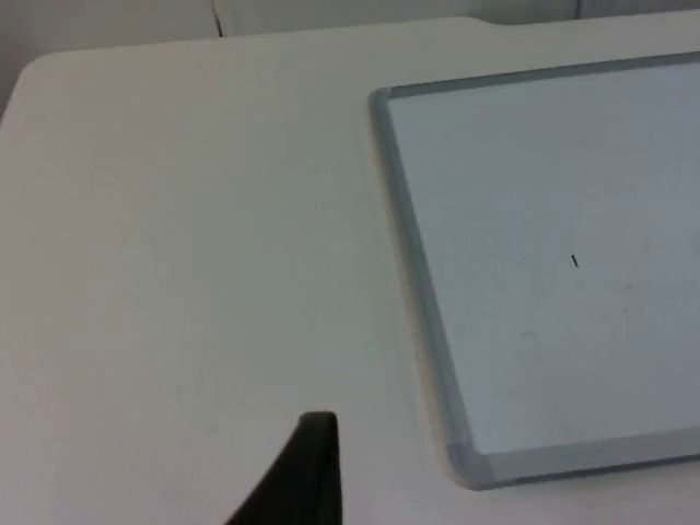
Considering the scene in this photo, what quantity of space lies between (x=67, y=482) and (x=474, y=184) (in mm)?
368

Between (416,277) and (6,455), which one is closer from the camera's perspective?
(6,455)

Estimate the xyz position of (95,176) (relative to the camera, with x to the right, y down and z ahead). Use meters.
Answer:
(-0.222, -0.084, 0.580)

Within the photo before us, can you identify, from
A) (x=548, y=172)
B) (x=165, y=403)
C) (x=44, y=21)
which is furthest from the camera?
(x=44, y=21)

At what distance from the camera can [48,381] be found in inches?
17.53

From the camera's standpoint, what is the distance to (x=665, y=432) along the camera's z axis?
1.333 feet

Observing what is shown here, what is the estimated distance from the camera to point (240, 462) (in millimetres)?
403

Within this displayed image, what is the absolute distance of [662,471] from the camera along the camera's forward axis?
392mm

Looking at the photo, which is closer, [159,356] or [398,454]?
[398,454]

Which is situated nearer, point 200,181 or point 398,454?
point 398,454

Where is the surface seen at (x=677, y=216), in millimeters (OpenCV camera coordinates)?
(249, -45, 521)

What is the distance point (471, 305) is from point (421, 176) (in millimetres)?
141

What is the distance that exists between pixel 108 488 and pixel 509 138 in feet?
1.38

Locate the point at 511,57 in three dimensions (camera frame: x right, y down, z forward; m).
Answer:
(0.156, -0.216, 0.674)

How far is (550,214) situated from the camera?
52.8 cm

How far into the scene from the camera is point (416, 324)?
0.47m

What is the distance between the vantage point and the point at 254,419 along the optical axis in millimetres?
421

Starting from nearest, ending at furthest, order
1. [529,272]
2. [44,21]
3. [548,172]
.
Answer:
[529,272] → [548,172] → [44,21]

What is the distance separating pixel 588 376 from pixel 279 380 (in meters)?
0.20

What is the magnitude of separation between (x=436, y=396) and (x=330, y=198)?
201 mm

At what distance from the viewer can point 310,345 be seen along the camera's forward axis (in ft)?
1.50

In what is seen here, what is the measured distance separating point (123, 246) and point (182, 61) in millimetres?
257

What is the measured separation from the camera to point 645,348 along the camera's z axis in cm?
44.5
